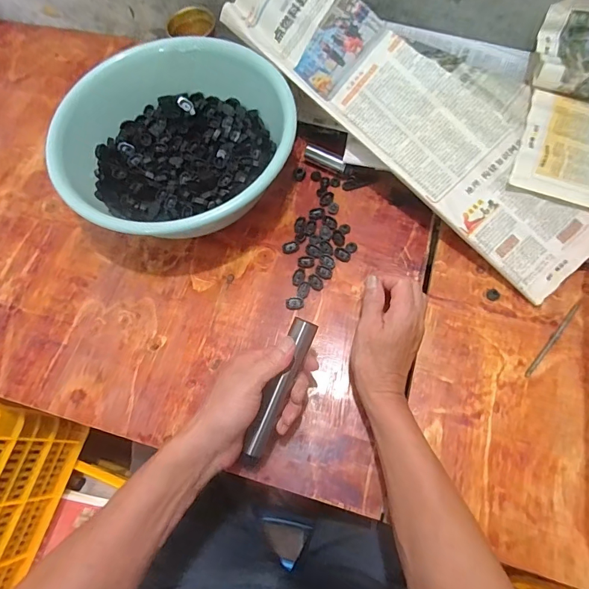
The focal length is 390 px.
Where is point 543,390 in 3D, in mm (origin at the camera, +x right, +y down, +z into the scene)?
(272, 105, 430)

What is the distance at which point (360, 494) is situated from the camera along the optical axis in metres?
0.406

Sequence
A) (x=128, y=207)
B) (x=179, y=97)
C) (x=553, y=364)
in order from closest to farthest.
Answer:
(x=553, y=364) < (x=128, y=207) < (x=179, y=97)

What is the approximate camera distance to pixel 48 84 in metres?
0.656

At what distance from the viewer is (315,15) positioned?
490 mm

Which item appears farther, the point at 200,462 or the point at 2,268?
the point at 2,268

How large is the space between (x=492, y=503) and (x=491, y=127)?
0.414 metres

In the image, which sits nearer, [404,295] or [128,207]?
[404,295]

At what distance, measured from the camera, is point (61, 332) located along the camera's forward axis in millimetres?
489

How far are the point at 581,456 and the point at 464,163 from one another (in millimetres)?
343

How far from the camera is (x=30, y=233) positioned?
0.549 m

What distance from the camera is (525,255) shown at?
1.521 ft

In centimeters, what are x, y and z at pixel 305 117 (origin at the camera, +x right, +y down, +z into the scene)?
(1.5, -24.9, 55.6)

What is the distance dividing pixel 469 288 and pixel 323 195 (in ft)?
0.738

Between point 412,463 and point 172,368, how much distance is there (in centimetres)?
28.1

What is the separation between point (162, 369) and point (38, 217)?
303 mm

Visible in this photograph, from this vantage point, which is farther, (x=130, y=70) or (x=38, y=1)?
(x=38, y=1)

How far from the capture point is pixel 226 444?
0.350 m

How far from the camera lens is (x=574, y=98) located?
471 millimetres

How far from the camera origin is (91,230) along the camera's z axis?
0.546m

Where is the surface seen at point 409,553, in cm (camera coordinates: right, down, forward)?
(9.6, 21.6, 32.9)

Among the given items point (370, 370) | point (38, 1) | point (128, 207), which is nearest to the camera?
point (370, 370)

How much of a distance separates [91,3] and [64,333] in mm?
555
